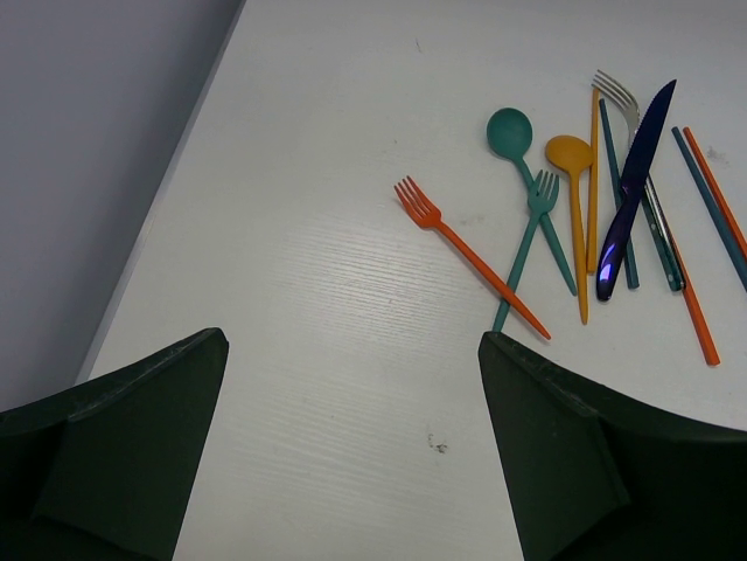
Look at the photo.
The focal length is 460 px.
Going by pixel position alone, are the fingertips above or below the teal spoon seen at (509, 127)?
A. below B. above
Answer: A
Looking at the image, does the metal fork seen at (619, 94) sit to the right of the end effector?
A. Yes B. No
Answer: A
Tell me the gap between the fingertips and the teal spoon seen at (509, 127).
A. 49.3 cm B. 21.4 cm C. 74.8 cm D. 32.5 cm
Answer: D
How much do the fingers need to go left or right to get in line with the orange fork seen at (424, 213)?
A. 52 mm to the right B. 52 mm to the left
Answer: A
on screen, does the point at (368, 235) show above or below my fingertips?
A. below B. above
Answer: B
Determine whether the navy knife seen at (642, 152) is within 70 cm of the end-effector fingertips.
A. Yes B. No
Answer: A
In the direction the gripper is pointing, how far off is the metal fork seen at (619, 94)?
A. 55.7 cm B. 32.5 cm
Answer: B
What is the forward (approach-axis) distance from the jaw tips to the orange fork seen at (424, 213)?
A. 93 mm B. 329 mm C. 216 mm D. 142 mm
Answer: C
